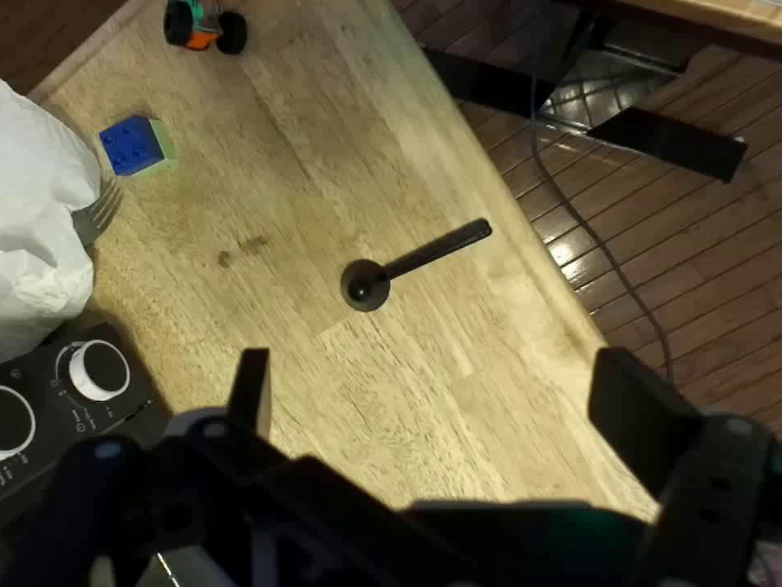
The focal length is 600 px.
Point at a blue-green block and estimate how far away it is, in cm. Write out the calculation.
Location: (132, 147)
Opposite edges: (107, 156), (166, 131)
Span in the image = √((166 - 107)² + (156 - 131)²) = 64 px
Actual span ≈ 4.8 cm
Depth = focal length · actual span / span in the image = 600 · 4.8 / 64 = 45.0 cm
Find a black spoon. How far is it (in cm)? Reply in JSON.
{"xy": [365, 286], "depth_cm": 41.8}
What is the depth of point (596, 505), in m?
0.410
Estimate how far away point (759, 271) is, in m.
1.145
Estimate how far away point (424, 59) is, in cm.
39.3
